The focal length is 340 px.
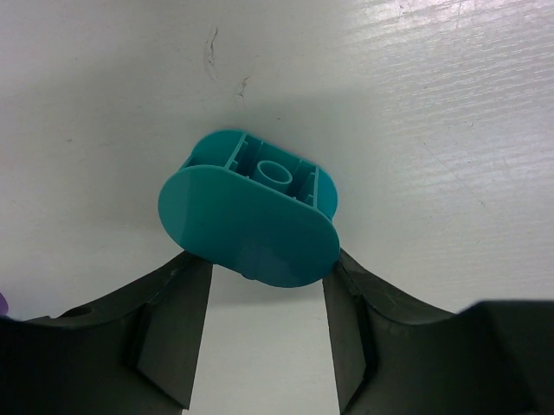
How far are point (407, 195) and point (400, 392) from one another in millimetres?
89

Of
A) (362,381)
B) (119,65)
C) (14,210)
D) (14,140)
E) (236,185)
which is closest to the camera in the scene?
(362,381)

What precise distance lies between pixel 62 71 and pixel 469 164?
0.510 ft

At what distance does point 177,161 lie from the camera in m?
0.138

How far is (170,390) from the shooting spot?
3.68 inches

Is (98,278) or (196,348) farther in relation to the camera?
(98,278)

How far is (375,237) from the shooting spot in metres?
0.148

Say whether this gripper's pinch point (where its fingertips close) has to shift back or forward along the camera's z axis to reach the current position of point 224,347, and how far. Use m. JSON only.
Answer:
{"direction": "forward", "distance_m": 0.051}

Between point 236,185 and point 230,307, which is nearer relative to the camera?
point 236,185

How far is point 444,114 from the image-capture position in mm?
118

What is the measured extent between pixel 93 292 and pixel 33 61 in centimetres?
12.0

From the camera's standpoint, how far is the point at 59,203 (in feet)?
0.513

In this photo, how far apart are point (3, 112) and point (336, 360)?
16.1 cm

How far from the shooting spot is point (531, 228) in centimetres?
13.7

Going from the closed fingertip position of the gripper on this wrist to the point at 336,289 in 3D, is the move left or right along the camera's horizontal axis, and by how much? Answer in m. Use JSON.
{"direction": "right", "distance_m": 0.025}

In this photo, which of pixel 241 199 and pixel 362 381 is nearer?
pixel 362 381

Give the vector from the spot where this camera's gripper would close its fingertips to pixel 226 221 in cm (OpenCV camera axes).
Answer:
(-1.1, -1.3, -4.3)

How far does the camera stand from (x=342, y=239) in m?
0.150

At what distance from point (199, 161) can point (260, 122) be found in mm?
27

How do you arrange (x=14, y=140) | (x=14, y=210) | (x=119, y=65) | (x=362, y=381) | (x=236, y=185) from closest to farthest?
(x=362, y=381)
(x=236, y=185)
(x=119, y=65)
(x=14, y=140)
(x=14, y=210)

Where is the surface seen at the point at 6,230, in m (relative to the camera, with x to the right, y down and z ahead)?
(-0.138, 0.009, 0.169)

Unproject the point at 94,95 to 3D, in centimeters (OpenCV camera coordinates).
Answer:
(-7.0, -4.4, 12.7)

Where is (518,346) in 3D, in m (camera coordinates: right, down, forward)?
(0.023, 0.013, 0.032)

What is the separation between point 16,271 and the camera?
0.605ft

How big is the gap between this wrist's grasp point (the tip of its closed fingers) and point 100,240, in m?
0.084

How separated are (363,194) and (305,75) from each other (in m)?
0.052

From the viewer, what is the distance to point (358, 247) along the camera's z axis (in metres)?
0.152
